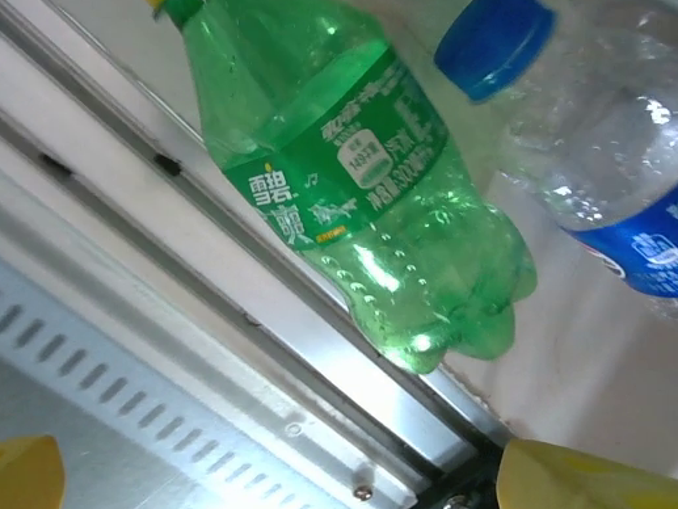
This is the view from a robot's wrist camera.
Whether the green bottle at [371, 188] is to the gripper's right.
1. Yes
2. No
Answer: 1
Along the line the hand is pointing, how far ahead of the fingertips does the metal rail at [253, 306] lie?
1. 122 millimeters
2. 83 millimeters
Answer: 1
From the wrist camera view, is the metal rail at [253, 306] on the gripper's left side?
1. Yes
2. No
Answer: 1
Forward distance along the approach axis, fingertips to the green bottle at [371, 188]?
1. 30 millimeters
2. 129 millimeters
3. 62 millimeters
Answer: 3
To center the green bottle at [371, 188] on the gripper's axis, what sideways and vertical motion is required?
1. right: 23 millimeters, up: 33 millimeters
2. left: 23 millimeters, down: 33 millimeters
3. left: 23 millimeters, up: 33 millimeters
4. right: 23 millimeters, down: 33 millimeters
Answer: 1
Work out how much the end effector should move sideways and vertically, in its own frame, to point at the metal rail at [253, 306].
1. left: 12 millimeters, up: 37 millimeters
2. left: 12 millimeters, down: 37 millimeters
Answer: 2
